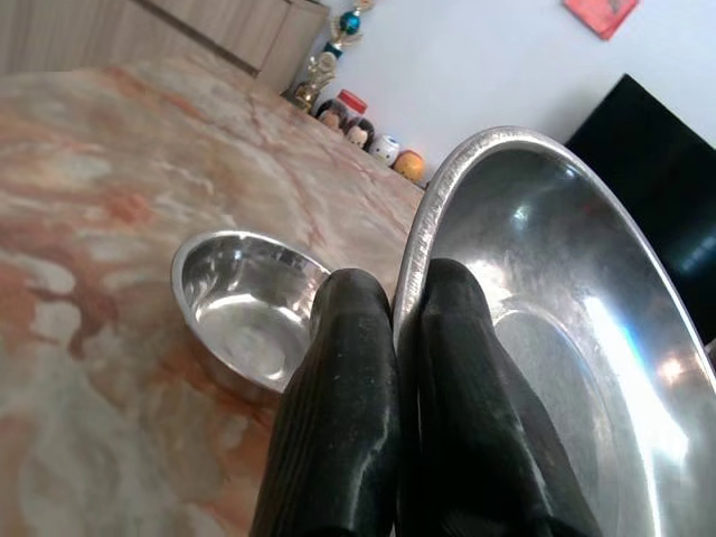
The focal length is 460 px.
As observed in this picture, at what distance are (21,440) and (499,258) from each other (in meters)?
0.210

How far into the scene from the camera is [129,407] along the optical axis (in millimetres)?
229

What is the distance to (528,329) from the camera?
172 mm

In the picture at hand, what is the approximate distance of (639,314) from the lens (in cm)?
19.9

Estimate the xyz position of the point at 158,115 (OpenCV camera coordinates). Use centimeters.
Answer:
(-23.1, -17.4, 51.5)

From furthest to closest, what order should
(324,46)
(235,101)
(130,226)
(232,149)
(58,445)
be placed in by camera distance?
(324,46) > (235,101) > (232,149) > (130,226) > (58,445)

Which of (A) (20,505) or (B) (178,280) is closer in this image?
(A) (20,505)

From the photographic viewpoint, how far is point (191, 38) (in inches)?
37.01

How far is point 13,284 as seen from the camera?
0.810 feet

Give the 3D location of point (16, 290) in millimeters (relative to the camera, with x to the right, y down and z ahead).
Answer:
(-186, 11, 245)

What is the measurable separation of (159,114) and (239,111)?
18.7 cm

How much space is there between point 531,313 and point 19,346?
239mm

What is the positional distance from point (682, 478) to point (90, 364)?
0.912 feet

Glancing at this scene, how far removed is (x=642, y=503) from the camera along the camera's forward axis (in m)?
0.175

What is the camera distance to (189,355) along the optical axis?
0.903 feet

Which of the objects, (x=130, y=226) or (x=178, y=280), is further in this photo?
(x=130, y=226)

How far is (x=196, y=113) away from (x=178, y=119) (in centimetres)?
5.0

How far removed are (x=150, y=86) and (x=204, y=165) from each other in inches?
6.84

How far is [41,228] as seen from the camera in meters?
0.288

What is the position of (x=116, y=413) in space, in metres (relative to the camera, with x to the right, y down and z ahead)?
(-0.121, 0.071, 0.224)

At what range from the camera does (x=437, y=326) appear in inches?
2.95

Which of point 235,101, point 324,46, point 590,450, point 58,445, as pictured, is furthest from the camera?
point 324,46

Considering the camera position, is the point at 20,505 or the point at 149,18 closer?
the point at 20,505
